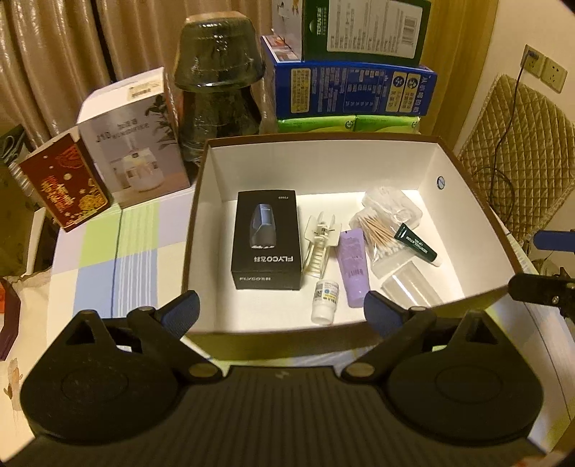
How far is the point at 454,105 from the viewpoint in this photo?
0.73 m

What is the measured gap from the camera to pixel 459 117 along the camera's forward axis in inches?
30.85

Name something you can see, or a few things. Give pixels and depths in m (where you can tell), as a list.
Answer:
- black shaver box [266, 240]: 0.315 m
- quilted chair [517, 161]
- red carton [64, 186]: 0.315 m
- purple tube [353, 267]: 0.318 m
- white hair clip [317, 248]: 0.349 m
- small white bottle [325, 300]: 0.291 m

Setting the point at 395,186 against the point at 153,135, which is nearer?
the point at 153,135

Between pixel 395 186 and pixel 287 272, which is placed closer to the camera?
pixel 287 272

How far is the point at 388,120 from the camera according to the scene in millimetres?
413

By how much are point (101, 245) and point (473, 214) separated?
550mm

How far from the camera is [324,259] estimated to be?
0.32 meters

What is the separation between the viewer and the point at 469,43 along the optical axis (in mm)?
530

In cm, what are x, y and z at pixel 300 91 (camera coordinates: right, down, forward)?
(2.8, -20.3, 35.8)

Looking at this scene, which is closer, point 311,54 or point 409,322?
point 409,322

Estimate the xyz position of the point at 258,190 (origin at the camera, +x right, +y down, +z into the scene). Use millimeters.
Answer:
(-32, -52, 365)

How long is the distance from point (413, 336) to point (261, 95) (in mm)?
435

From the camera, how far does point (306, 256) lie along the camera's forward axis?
350 millimetres

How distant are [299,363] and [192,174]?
1.134 feet

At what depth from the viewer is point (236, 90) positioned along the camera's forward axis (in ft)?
1.11

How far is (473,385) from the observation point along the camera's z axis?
0.04 metres

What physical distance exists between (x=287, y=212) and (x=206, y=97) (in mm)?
191
